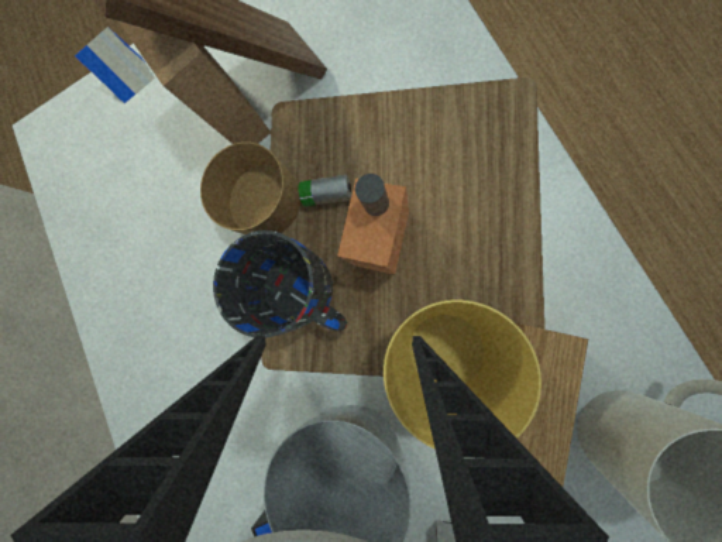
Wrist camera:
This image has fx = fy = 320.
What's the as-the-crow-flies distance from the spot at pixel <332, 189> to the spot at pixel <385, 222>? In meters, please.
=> About 0.090 m
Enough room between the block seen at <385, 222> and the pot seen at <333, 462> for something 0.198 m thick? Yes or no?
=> No
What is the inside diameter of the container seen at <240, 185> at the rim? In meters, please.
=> About 0.085 m
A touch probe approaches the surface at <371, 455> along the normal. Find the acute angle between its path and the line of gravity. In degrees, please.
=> About 0 degrees
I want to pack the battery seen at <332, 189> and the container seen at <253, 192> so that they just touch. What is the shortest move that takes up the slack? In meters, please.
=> About 0.006 m
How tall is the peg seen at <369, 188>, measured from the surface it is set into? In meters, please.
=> About 0.036 m
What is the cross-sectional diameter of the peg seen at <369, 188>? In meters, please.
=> About 0.021 m
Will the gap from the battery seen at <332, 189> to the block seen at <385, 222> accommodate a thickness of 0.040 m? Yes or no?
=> No
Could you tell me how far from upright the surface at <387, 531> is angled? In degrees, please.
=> About 8 degrees
